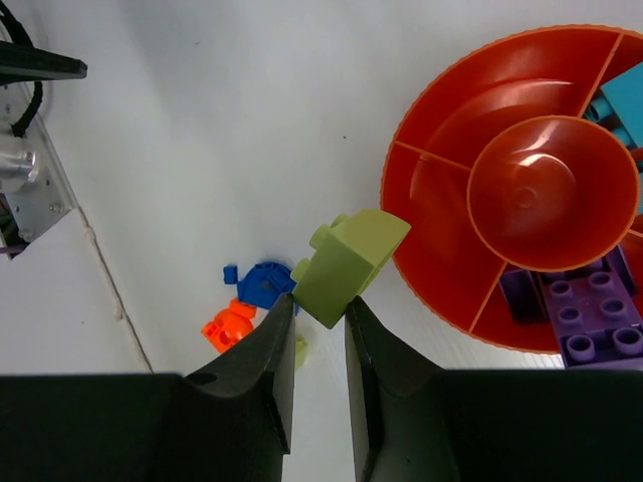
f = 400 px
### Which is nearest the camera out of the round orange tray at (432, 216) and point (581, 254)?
I'd say point (581, 254).

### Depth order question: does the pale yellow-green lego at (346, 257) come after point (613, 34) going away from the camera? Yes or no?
No

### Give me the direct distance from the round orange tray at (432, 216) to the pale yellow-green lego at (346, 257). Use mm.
Looks like 117 millimeters.

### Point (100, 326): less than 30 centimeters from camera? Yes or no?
No

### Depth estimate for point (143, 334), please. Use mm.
Its depth is about 400 millimeters.

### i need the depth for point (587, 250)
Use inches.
Looks like 6.4 inches.

